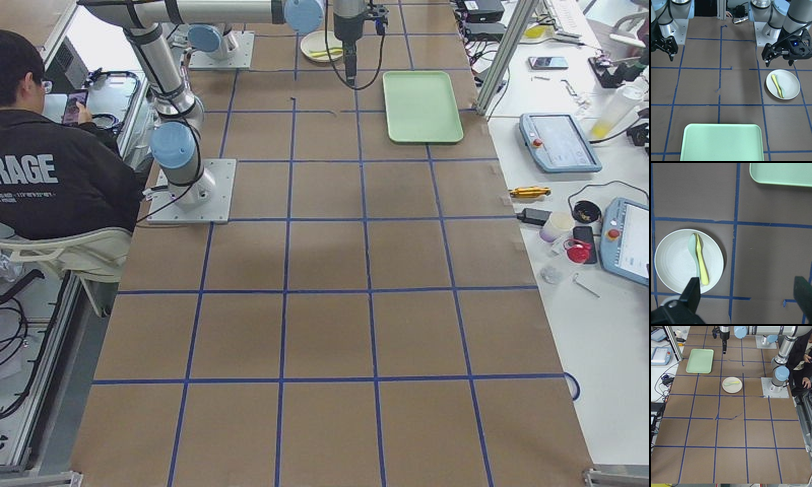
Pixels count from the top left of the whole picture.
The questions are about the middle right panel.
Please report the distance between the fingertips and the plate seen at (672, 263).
38.0 cm.
